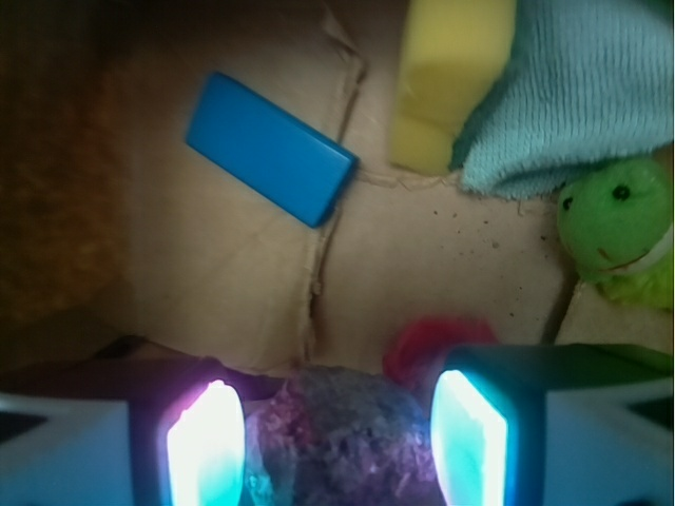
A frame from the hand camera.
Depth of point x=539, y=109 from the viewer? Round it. 10 cm.
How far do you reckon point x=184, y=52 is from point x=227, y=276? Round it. 10 cm.
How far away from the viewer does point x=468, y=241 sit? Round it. 14 cm.
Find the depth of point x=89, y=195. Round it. 14 cm.
